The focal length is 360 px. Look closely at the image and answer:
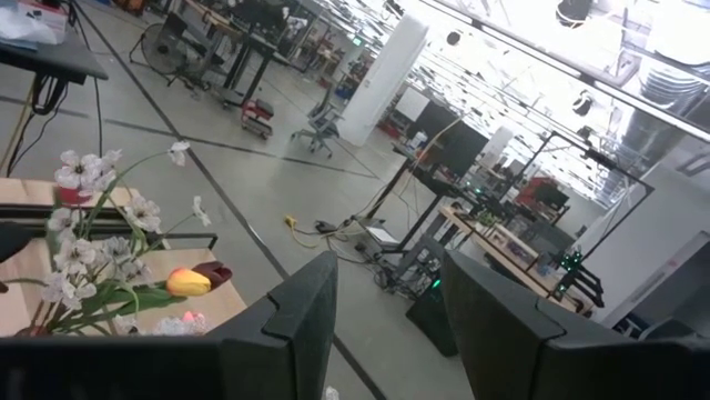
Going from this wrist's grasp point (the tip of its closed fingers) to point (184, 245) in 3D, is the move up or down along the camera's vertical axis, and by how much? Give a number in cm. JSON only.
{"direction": "down", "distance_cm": 6.0}

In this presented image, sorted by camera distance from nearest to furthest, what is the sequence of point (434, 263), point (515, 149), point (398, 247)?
point (434, 263) < point (398, 247) < point (515, 149)

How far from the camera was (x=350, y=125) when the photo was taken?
15.704ft

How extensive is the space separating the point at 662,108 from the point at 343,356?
386.0 cm

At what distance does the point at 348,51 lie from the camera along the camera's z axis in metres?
5.192

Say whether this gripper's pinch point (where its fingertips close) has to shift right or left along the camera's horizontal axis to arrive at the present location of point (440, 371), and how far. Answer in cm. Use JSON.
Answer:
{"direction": "right", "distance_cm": 60.3}

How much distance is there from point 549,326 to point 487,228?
3.065 m

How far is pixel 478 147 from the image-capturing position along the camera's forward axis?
10.055ft

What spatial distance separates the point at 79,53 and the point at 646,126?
4581 millimetres

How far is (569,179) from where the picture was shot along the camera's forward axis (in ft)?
11.622

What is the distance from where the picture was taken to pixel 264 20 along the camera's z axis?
178.22 inches

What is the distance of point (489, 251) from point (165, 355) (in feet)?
9.759

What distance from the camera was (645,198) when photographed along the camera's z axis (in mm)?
3077

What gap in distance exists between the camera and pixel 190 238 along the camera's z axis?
67.0cm

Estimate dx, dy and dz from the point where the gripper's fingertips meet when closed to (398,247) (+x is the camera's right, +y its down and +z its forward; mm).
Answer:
(414, 429, 3501)

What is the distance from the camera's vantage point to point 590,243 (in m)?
3.188

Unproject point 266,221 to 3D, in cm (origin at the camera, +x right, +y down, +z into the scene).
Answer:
(-72.5, 15.6, 292.1)

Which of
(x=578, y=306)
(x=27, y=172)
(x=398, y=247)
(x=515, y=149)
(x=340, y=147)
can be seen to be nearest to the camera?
(x=27, y=172)

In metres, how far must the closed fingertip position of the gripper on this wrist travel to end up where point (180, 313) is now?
0.503

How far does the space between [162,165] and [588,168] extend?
382.7 cm

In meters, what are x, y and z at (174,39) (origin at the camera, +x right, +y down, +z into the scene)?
(-2.217, -1.986, 4.360)

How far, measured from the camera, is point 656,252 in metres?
3.040

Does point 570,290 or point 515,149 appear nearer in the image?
point 570,290

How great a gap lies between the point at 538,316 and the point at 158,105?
412.6 centimetres

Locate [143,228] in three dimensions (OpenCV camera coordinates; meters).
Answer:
(-0.219, 0.027, 0.368)

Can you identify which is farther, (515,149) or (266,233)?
(515,149)

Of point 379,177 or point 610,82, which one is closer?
point 610,82
